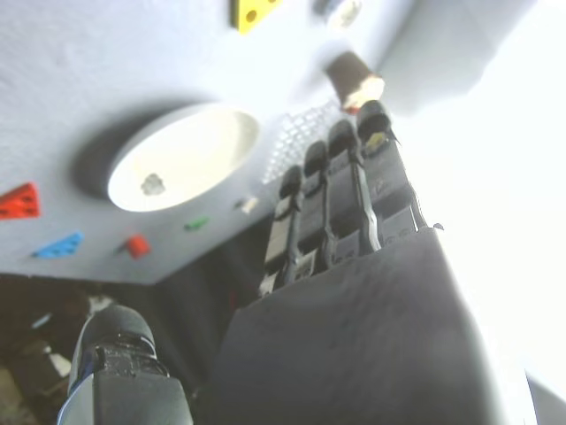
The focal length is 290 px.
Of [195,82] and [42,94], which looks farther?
[195,82]

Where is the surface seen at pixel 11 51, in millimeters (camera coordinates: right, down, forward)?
(-165, -99, 158)

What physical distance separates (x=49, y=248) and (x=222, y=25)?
1.122ft

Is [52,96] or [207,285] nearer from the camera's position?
[52,96]

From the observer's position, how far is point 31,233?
0.318 m

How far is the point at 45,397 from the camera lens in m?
1.774

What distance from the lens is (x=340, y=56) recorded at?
15.49 inches

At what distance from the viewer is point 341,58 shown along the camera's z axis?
39.3 centimetres

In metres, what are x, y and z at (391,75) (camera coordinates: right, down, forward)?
(0.154, -0.262, 0.505)

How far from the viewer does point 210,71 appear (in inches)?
10.85

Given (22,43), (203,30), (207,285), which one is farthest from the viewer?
(207,285)

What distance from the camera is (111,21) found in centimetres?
18.1

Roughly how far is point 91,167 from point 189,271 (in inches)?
30.65

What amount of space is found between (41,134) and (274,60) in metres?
0.227

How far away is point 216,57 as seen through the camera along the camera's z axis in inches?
10.45

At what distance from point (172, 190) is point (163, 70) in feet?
0.639

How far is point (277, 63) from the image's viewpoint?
0.327 m

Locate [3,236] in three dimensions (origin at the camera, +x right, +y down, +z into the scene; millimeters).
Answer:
(-308, 11, 292)

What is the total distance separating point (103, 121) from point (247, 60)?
146 millimetres

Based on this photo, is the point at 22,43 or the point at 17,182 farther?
the point at 17,182

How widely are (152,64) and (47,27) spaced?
75 millimetres

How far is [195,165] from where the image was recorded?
413mm

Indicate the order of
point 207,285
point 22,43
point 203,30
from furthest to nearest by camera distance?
point 207,285 > point 203,30 > point 22,43
